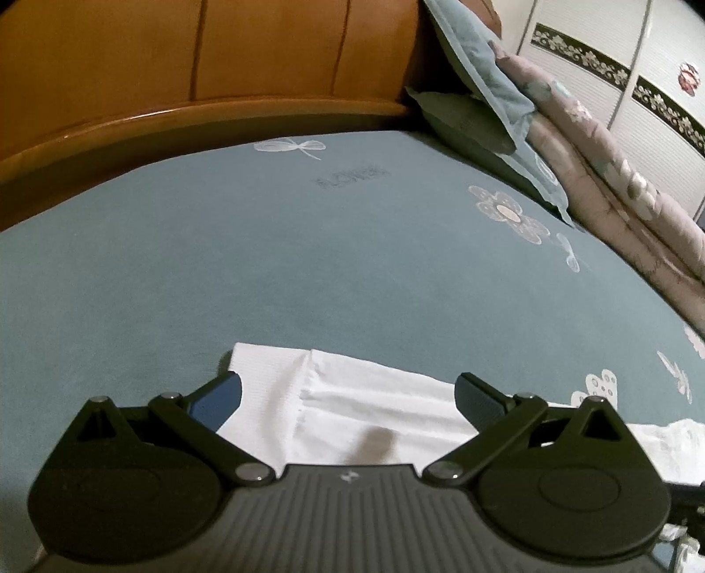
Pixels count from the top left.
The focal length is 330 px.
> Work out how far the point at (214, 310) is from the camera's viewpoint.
20.4 cm.
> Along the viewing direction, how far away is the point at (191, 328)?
19.0 cm.
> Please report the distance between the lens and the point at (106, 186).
26.3 cm.
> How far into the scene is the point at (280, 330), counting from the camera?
20.8 cm.
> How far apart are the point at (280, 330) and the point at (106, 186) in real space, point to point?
25.9 cm.
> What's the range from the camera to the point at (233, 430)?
14.7 cm.
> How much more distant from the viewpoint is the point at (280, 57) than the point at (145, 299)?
16.7 cm.
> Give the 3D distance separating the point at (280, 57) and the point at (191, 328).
39.2 cm.
